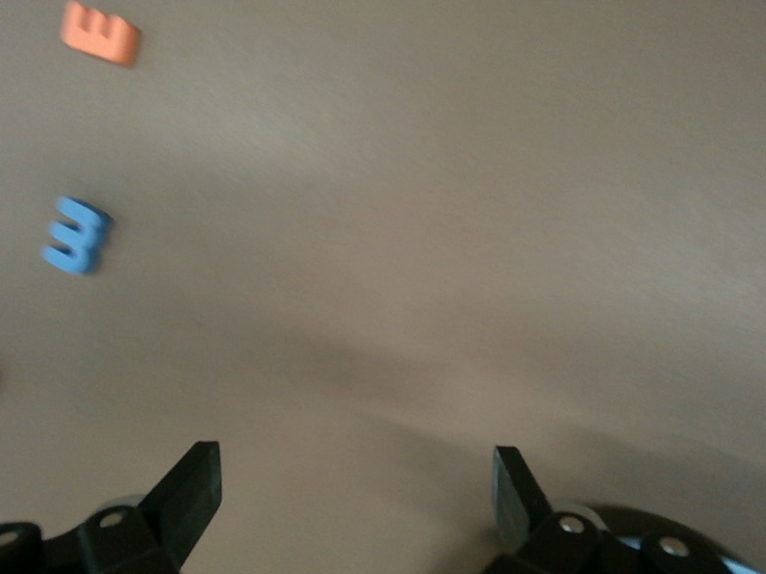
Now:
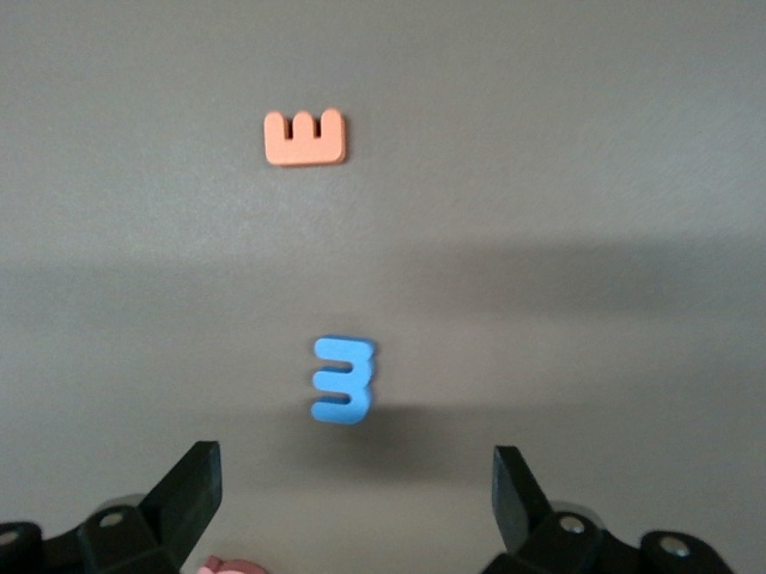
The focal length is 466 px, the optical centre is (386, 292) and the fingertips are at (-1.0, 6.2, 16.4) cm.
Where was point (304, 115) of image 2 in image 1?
[97, 12]
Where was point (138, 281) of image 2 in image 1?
out of view
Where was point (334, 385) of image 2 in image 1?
[60, 235]
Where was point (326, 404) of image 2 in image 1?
[50, 248]
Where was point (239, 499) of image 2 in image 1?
out of view
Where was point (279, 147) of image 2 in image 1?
[71, 31]
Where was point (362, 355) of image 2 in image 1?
[90, 221]
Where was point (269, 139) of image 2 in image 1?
[65, 21]
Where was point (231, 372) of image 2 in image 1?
out of view
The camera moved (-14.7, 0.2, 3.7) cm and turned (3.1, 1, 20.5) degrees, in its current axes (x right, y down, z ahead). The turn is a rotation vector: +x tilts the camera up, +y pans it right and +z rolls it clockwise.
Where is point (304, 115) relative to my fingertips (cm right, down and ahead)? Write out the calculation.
Match in image 1: (97, 12)
Lens distortion: small
With the camera's turn undone = (97, 12) rotated by (-3.1, -1, -20.5) degrees = (18, 159)
Shift in x = 18 - 304 = -286 px
Pixels from centre = 18 - 386 = -368 px
Depth = (focal length · move right - pixels from centre · move ahead) / shift = (466 · (-14.7) - (-368) · 3.7) / (-286) = (-6850.2 - (-1361.6)) / (-286) = -5488.6 / (-286) = 19.2 cm
Right of the camera = (x - centre x) · depth / focal length = (304 - 386) · 19.2 / 466 = -3.4 cm
Down from the camera = (y - centre y) · depth / focal length = (115 - 292) · 19.2 / 466 = -7.3 cm
Offset = (right, down, depth) - fingertips = (-3.4, -7.3, 19.2) - (-1.0, 6.2, 16.4) = (-2.4, -13.5, 2.8) cm
Would the fingertips close on that exact spot? no
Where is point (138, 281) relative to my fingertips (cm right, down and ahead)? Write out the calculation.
Match in image 1: out of view, so can't triangulate
Depth ≈ 20.7 cm
Right of the camera ≈ -11.2 cm
Down from the camera ≈ -0.5 cm
Offset = (right, down, depth) - fingertips = (-11.2, -0.5, 20.7) - (-1.0, 6.2, 16.4) = (-10.2, -6.7, 4.3) cm
Would the fingertips close on that exact spot? no
